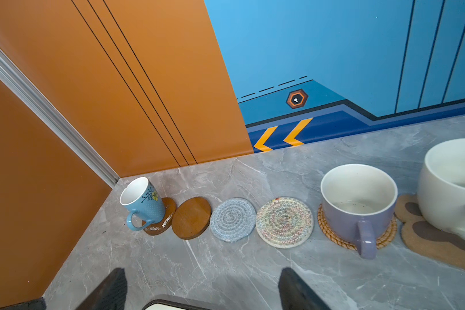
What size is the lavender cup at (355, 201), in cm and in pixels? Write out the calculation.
Actual size ≈ 11.0 cm
Endpoints: (340, 237), (371, 166)
Size in pixels = √((371 - 340)² + (237 - 166)²) = 77 px
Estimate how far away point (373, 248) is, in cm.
23.7
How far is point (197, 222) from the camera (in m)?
0.461
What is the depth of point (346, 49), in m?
0.376
